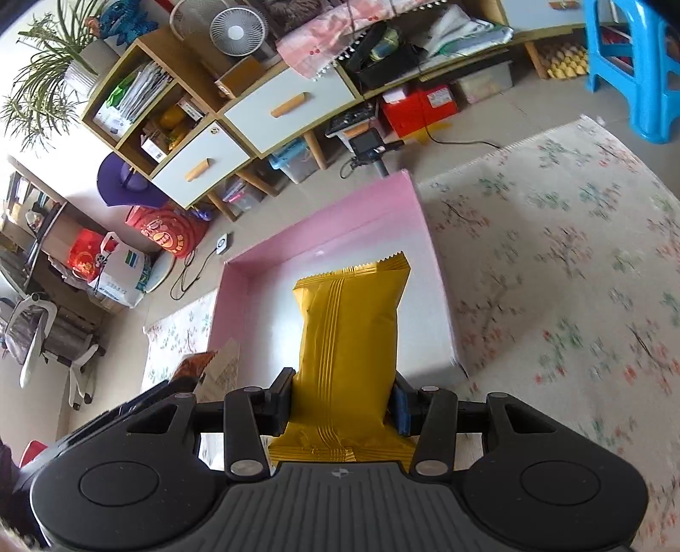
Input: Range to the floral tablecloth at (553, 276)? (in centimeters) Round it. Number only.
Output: 21
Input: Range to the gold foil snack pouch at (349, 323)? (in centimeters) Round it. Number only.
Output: 12
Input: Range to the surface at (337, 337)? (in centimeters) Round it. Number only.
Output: 12
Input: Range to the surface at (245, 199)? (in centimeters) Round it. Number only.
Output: 117
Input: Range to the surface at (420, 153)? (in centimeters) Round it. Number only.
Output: 86
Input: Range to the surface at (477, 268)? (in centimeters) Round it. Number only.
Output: 25
